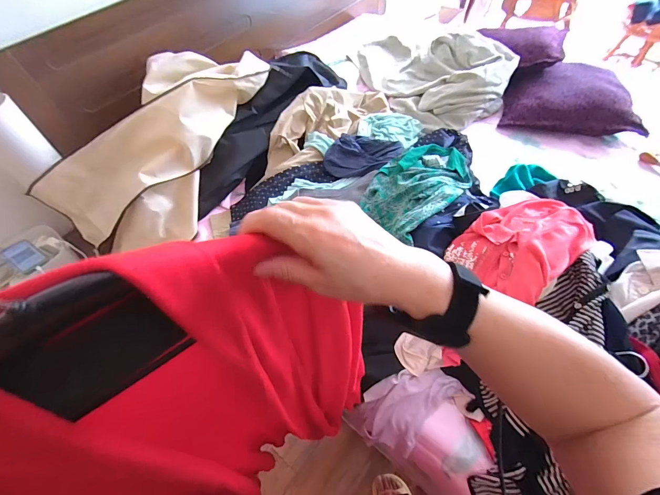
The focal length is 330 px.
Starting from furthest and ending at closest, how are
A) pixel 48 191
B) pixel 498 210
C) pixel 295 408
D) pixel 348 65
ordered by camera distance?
1. pixel 348 65
2. pixel 48 191
3. pixel 498 210
4. pixel 295 408

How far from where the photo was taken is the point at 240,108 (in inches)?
46.64

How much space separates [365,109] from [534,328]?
1.208 m

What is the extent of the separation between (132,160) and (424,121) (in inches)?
40.69

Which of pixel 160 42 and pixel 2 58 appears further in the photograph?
pixel 160 42

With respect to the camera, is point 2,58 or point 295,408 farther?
point 2,58

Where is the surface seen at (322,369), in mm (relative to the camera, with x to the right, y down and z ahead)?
(-12, 184, 496)

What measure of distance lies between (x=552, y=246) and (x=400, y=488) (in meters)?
0.841

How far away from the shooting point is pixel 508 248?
74.0cm

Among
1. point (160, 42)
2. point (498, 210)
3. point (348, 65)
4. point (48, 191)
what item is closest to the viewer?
point (498, 210)

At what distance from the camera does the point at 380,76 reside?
1425 millimetres

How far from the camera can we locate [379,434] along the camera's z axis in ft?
2.416

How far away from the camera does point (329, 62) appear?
1443 mm

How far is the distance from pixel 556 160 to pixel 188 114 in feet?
3.876

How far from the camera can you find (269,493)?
106.7 centimetres

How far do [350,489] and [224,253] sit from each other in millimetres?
1213

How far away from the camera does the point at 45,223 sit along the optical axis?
112.0 centimetres

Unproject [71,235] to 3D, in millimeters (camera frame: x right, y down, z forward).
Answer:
(-935, -43, 1185)

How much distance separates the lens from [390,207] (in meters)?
0.886

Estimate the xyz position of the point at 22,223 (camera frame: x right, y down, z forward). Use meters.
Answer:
(-1.018, -0.081, 1.084)

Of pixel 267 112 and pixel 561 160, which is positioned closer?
pixel 561 160

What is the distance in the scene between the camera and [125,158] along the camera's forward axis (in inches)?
41.33

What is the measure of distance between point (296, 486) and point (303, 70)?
4.867 ft
